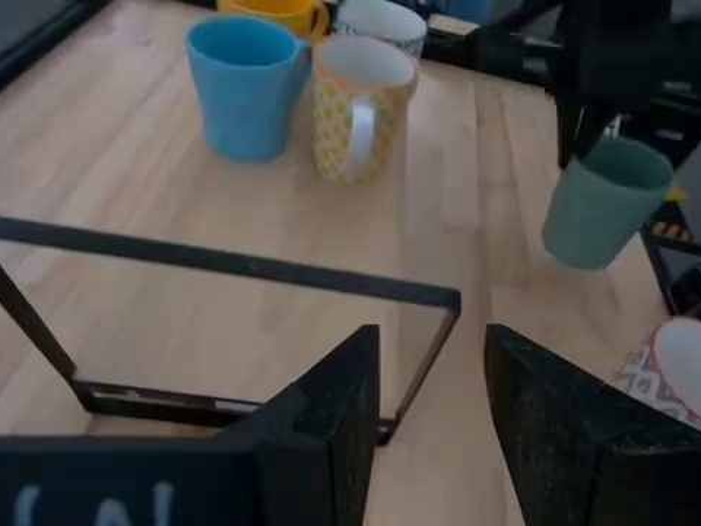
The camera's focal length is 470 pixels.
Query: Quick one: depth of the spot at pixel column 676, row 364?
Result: I'd say 29.1 centimetres.
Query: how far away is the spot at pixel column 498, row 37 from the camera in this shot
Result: 33.3 centimetres.
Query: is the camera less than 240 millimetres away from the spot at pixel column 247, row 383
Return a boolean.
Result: False
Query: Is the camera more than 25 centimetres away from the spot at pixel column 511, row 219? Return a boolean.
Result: True
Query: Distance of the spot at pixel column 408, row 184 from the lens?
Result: It's 52.4 centimetres away.
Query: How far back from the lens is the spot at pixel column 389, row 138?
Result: About 40.0 centimetres from the camera.
